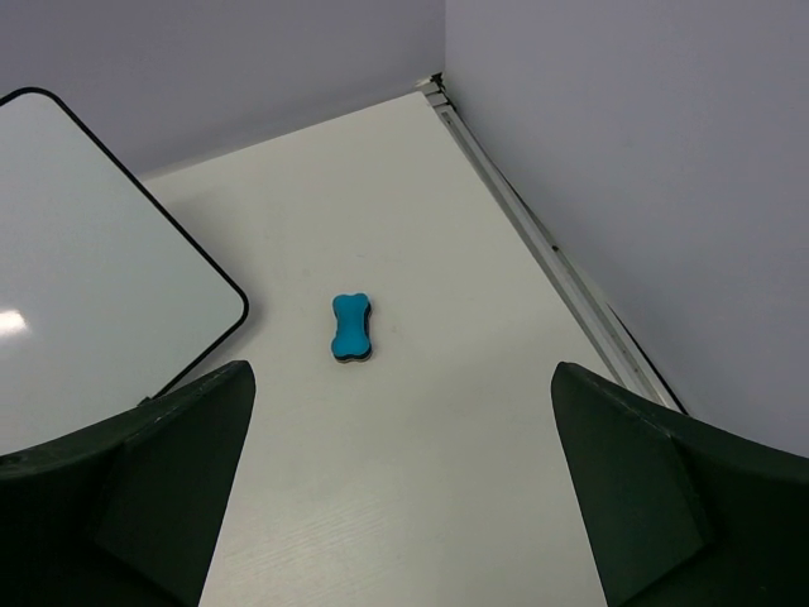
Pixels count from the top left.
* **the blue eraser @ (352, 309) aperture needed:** 3.2 cm
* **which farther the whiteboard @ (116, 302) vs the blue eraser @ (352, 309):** The blue eraser
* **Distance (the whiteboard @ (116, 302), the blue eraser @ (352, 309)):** 21.5 cm
